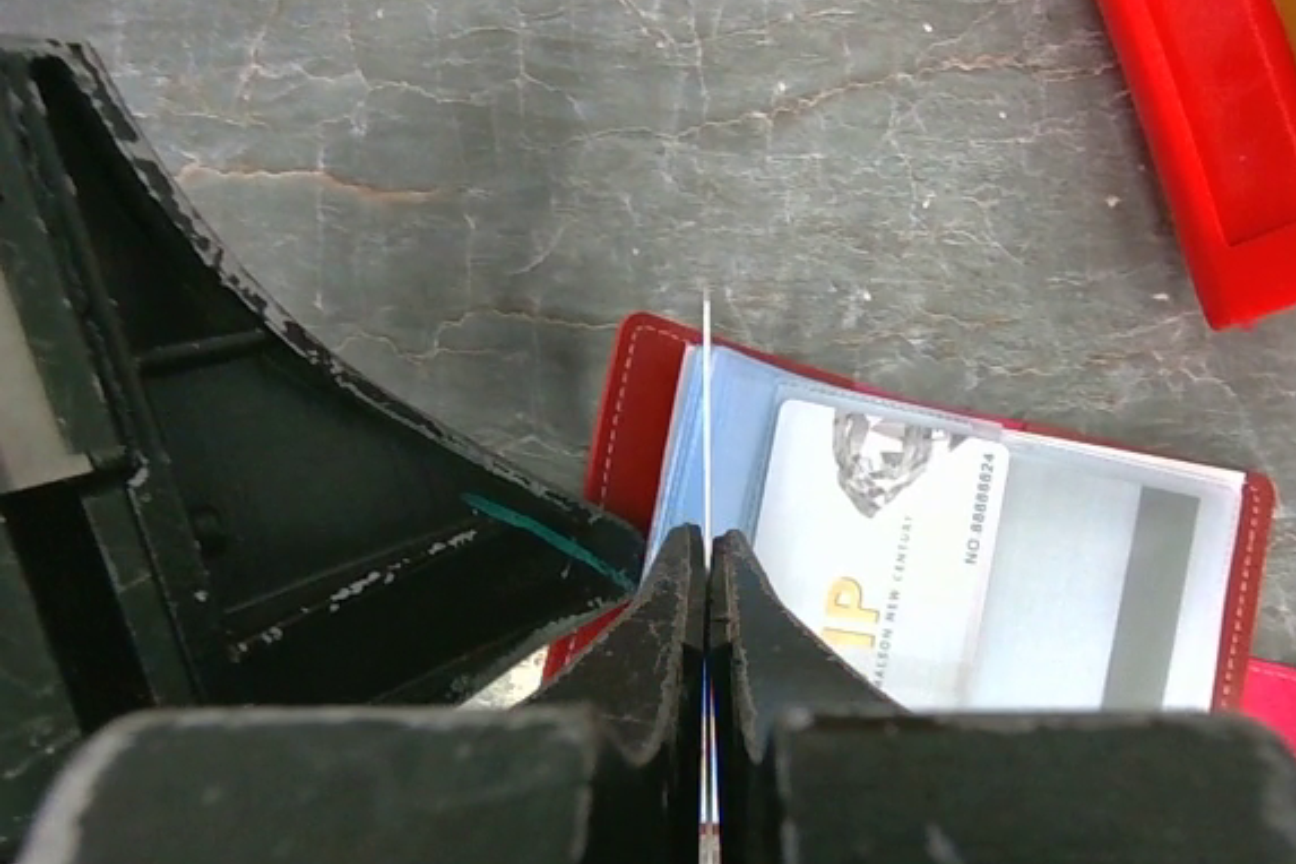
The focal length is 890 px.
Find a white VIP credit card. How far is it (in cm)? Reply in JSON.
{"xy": [876, 525], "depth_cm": 18.7}
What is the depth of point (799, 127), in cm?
22.1
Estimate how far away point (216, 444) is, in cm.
12.0
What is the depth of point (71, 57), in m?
0.101
